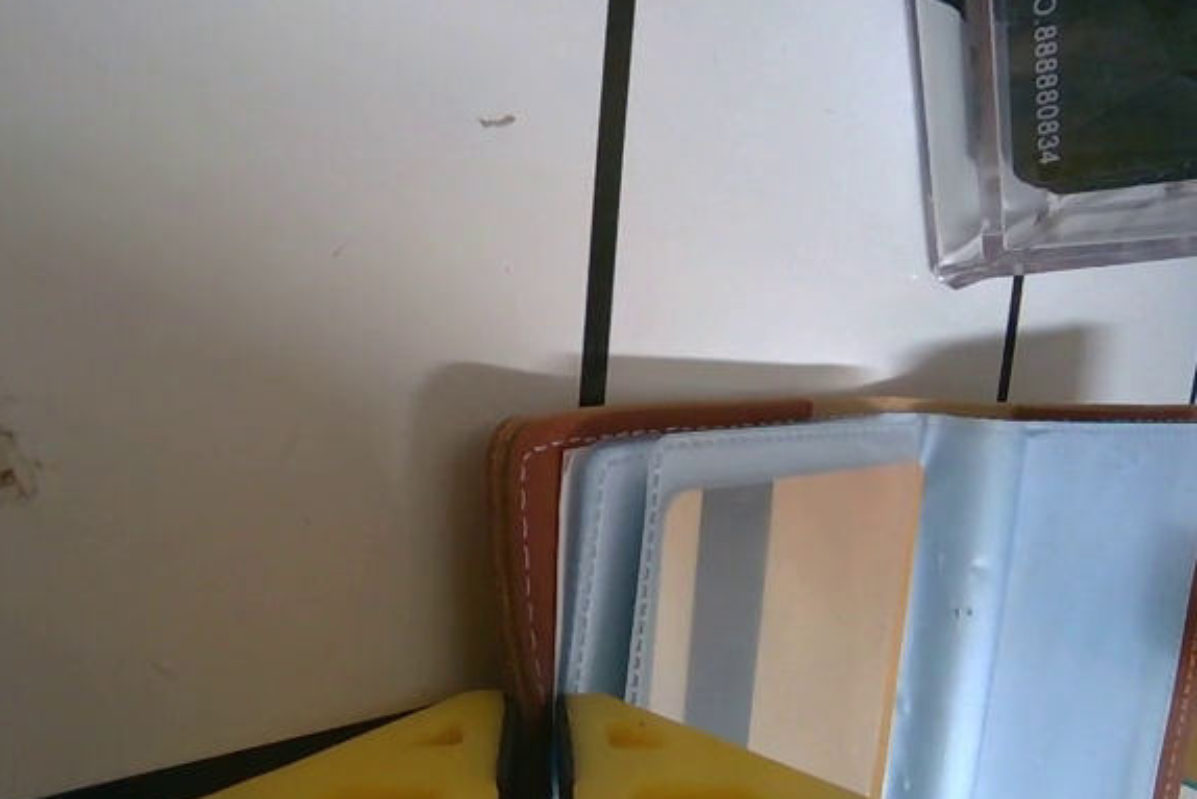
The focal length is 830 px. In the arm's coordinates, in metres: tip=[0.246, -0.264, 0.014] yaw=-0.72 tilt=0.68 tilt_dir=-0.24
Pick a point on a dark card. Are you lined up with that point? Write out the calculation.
Dark card: at (1093, 51)
Where the gripper would land if lowered straight down: (538, 730)
Error right in the picture ≈ 0.089 m
Error up in the picture ≈ 0.083 m
Picture right, in the arm's axes = (cos(yaw), sin(yaw)) = (cos(-0.72), sin(-0.72)) = (0.752, -0.659)
Picture up, in the arm's axes = (-sin(yaw), cos(yaw)) = (0.659, 0.752)
Move = error right × picture right + error up × picture up = 0.089 × (0.752, -0.659) + 0.083 × (0.659, 0.752) = (0.122, 0.004) m
Goal = tip + move = (0.246, -0.264) + (0.122, 0.004) = (0.368, -0.260) m
Distance to move = √(0.122² + 0.004²) = 0.122 m
Lined up (within 0.02 m)? 0.122 ≥ 0.02, so no
